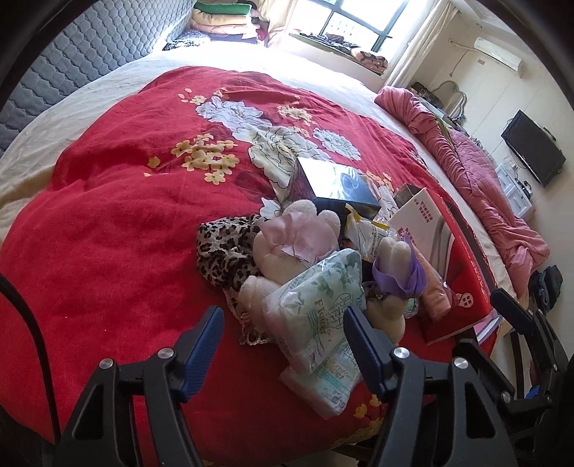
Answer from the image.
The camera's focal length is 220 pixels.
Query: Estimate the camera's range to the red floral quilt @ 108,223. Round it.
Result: 0.15 meters.
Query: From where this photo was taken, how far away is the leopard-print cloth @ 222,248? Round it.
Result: 0.17 meters.
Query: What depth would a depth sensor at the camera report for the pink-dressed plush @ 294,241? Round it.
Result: 0.15 meters.
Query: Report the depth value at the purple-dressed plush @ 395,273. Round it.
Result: 0.15 meters.
